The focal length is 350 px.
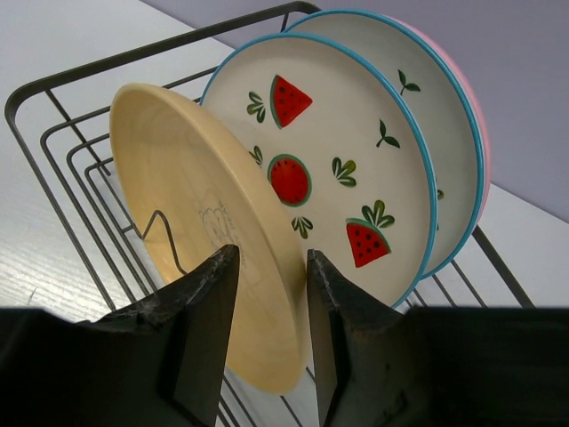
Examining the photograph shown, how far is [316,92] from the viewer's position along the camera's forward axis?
21.2cm

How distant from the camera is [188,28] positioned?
39.2 cm

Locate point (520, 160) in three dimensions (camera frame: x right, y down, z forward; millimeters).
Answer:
(283, -67, 414)

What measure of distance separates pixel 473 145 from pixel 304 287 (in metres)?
0.120

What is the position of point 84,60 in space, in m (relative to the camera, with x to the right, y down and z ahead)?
(-0.199, -0.156, 0.344)

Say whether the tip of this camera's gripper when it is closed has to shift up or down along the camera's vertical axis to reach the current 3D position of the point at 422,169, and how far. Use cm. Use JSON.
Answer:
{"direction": "up", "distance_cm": 4.0}

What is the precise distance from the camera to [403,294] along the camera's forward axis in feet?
0.685

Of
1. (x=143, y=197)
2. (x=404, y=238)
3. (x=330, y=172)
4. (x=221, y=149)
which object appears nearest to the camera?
(x=221, y=149)

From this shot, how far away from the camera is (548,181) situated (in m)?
0.431

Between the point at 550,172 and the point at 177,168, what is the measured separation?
436 millimetres

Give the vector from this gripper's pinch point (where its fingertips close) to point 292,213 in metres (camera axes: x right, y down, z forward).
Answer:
(0.012, -0.019, 0.109)

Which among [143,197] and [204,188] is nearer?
[204,188]

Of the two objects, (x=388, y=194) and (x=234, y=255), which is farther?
(x=388, y=194)

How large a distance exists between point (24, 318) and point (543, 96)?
42.4cm

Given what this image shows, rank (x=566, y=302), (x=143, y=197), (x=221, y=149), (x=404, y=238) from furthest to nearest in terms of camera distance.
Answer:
(x=566, y=302), (x=143, y=197), (x=404, y=238), (x=221, y=149)

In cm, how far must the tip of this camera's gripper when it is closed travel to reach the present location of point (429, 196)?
8.8

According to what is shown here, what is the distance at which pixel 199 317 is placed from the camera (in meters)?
0.086

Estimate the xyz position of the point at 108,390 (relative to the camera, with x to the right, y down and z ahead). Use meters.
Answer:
(-0.025, 0.025, 0.049)

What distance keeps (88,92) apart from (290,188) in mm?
234

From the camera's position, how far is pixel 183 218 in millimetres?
238

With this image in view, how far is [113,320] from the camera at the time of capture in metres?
0.071

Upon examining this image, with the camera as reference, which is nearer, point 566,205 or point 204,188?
point 204,188

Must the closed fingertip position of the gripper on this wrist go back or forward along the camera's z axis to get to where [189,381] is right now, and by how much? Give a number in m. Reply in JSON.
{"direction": "back", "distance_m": 0.071}

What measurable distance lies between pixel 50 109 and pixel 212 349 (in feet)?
1.065

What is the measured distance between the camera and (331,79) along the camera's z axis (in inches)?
7.91

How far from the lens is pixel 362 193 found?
215mm
